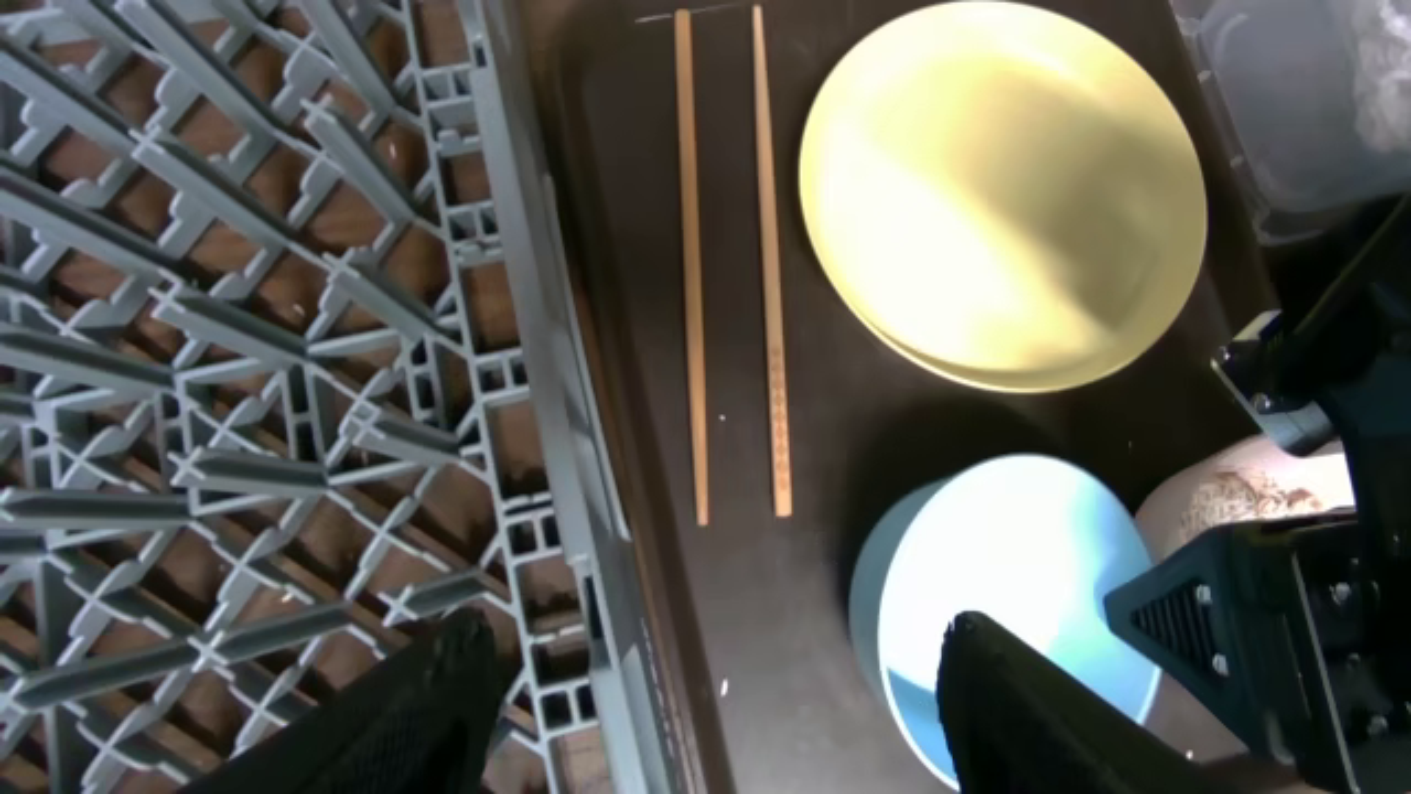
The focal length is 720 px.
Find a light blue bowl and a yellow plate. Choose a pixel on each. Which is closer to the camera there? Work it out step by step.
Light blue bowl: pixel (1006, 543), depth ≈ 27.5 cm
Yellow plate: pixel (1002, 188), depth ≈ 33.5 cm
Depths: 27.5 < 33.5
Answer: light blue bowl
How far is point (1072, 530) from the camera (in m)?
0.270
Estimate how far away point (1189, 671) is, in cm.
22.0
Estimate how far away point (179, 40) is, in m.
0.249
